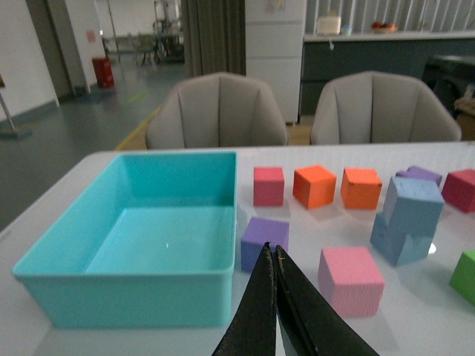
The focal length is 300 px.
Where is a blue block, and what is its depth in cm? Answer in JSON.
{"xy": [413, 207], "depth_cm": 38.9}
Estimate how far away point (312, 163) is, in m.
0.766
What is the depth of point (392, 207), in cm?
40.7
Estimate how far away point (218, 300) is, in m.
0.323
